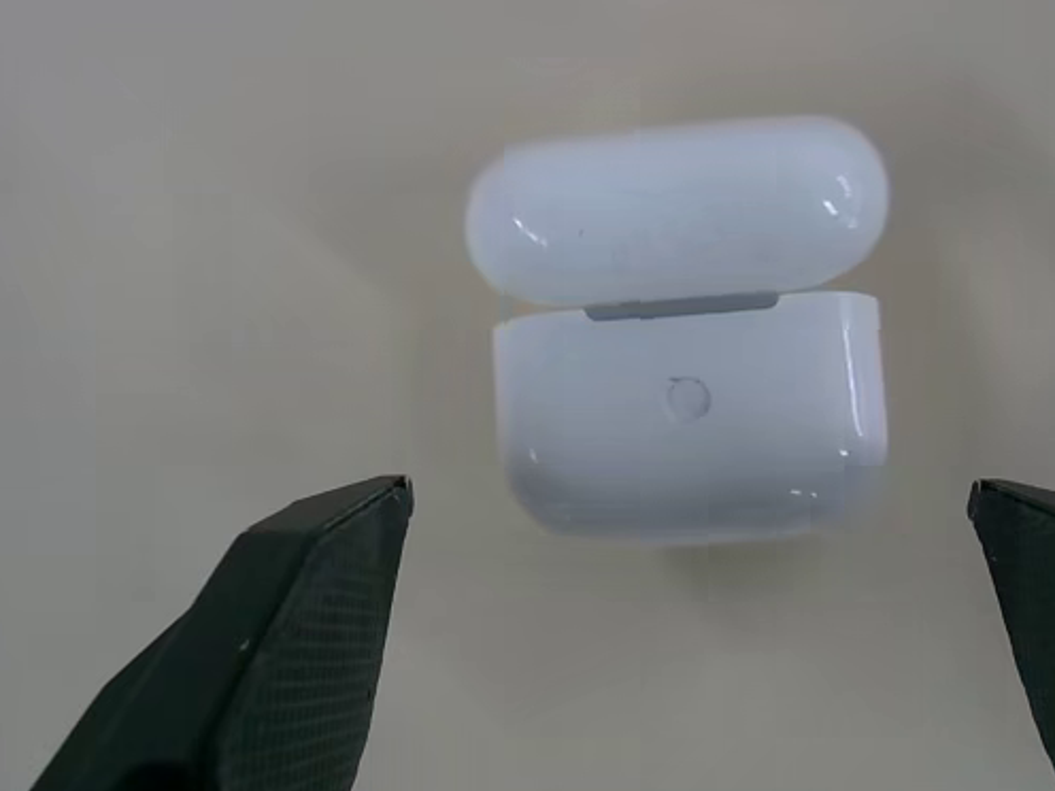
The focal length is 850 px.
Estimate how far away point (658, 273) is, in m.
0.088
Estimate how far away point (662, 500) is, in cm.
9.3
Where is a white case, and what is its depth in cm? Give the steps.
Location: (679, 426)
Endpoints: (669, 130), (708, 541)
Size in the image = √((708 - 669)² + (541 - 130)²) = 413 px
Actual size ≈ 4.5 cm
Distance = focal length · actual size / size in the image = 850 · 4.5 / 413 = 9.3 cm
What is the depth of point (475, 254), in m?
0.094
